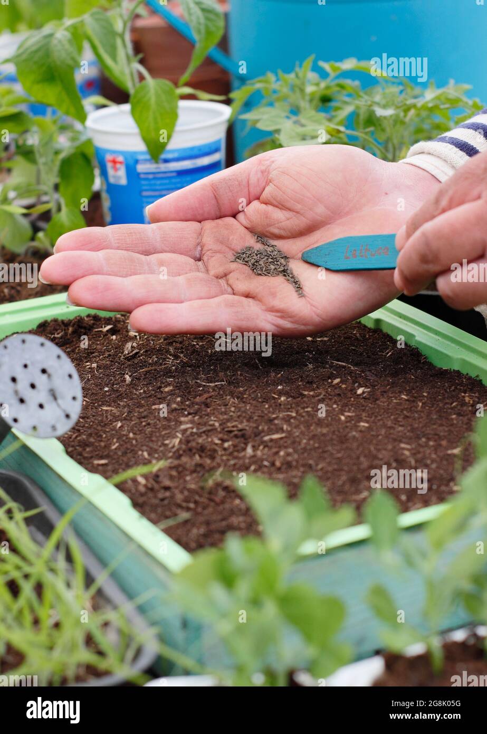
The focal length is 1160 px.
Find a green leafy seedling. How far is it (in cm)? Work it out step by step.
Pixel: (268, 591)
Endpoints: (261, 683), (276, 482)
Apparent size = √((276 - 261)² + (683 - 482)²) = 202 px
Actual size ≈ 9.0 cm
Depth = focal length · actual size / apparent size = 1160 · 9.0 / 202 = 51.7 cm
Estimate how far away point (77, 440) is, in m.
0.718
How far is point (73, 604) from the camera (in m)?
0.574
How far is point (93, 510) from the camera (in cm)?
64.4
